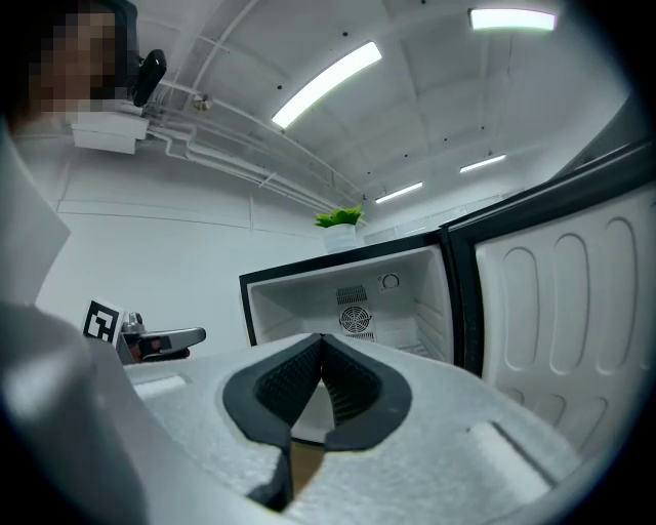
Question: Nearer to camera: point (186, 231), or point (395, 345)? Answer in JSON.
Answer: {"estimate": "point (395, 345)"}

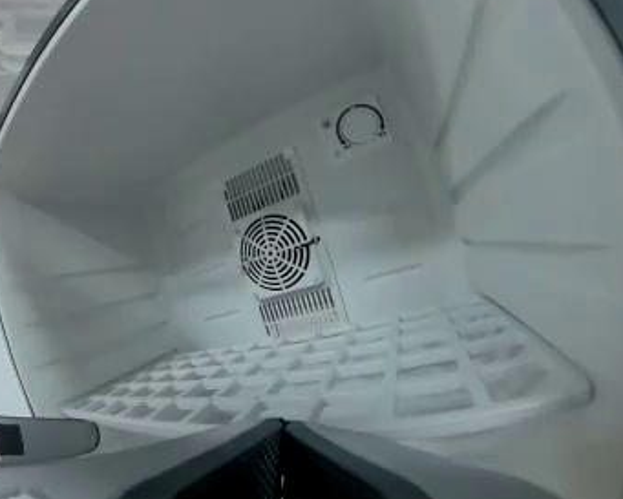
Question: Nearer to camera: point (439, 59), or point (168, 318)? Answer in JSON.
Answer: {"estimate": "point (439, 59)"}

